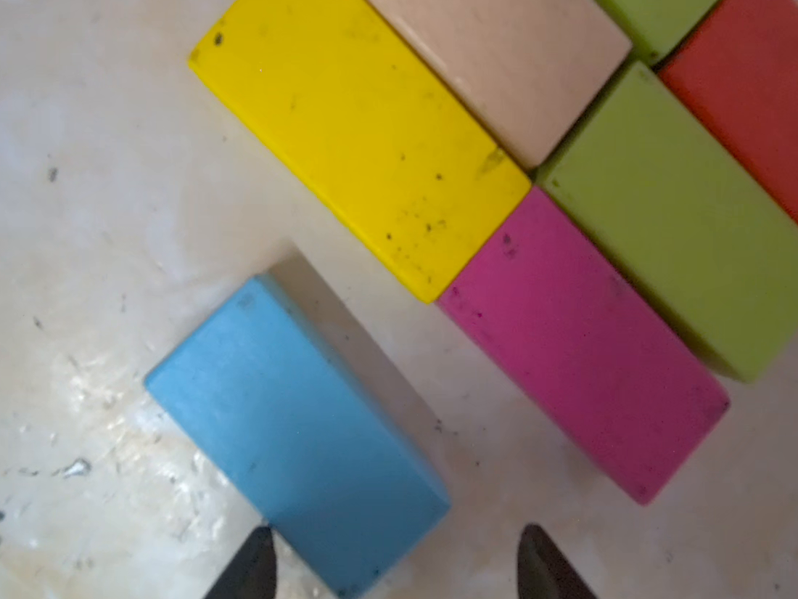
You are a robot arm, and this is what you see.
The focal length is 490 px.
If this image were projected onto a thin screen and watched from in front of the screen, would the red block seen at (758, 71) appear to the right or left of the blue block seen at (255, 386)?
right

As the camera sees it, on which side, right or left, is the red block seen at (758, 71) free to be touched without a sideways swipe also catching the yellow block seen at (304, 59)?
right

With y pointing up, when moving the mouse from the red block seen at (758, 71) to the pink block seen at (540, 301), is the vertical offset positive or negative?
negative

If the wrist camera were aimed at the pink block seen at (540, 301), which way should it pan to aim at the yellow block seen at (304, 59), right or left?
left

